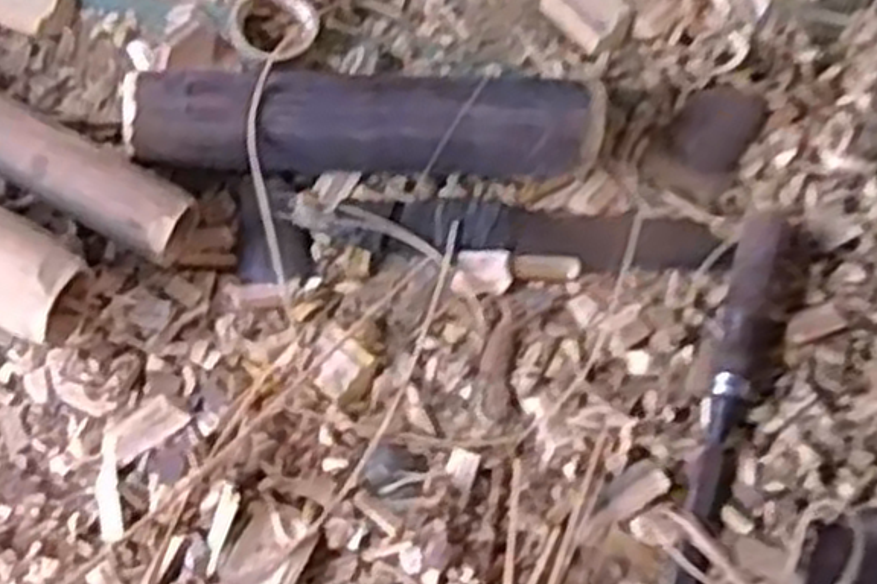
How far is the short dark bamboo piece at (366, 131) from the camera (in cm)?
64.6
